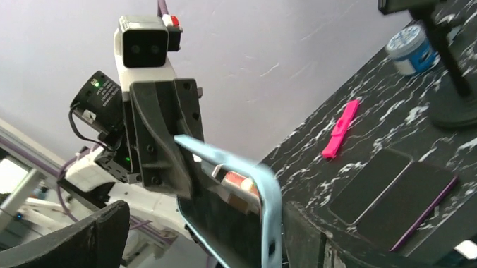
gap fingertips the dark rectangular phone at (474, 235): 367 mm
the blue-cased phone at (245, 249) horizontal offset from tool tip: right 22 mm
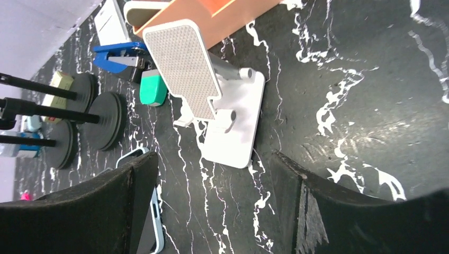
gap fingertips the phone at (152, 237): 222 mm
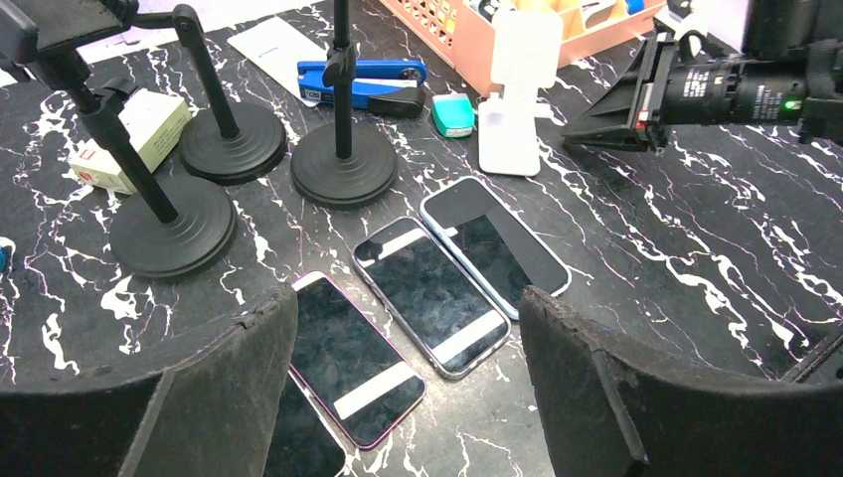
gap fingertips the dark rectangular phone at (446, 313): 227 mm
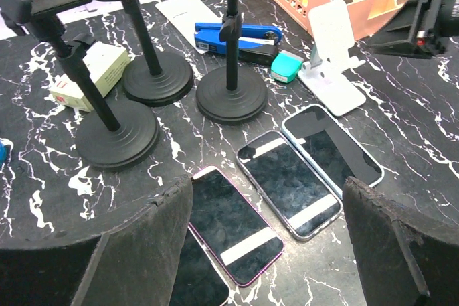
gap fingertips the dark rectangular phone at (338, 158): 267 mm
